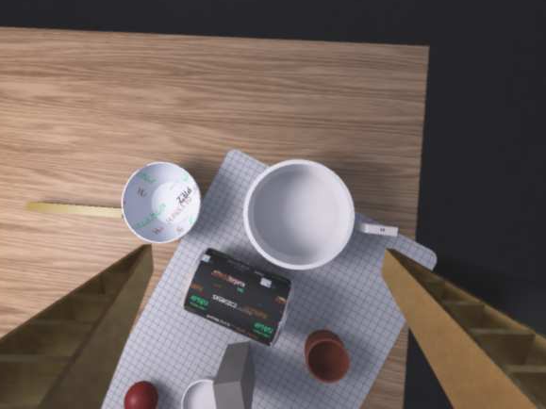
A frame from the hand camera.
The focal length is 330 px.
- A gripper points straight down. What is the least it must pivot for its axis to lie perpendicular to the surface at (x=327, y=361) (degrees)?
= 0
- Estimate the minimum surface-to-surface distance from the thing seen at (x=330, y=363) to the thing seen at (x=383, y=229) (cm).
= 12
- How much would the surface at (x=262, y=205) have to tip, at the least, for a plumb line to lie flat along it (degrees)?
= 90
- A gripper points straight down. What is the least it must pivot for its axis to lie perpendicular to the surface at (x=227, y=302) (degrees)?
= 2
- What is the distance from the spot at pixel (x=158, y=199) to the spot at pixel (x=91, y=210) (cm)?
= 9
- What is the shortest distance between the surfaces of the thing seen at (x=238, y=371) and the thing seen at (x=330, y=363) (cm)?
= 6
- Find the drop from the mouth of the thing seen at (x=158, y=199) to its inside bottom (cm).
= 4
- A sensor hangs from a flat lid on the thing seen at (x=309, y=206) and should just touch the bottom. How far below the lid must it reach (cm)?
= 5
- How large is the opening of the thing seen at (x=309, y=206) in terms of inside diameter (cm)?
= 11
